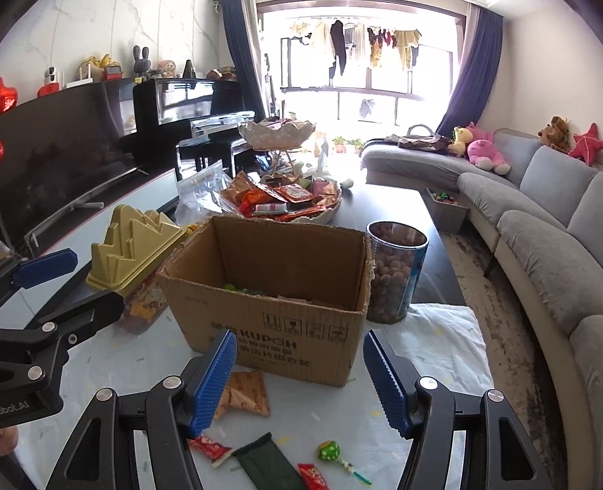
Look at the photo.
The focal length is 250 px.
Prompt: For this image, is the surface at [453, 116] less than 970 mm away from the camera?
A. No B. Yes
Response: A

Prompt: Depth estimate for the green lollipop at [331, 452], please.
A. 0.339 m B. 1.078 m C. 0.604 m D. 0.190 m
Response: D

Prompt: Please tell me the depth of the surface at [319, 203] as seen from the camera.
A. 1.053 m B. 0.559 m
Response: B

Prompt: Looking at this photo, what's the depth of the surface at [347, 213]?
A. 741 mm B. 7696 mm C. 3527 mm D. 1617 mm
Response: A

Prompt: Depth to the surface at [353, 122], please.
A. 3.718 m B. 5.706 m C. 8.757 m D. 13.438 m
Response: A

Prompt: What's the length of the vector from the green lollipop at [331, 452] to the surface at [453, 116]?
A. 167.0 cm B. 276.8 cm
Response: B

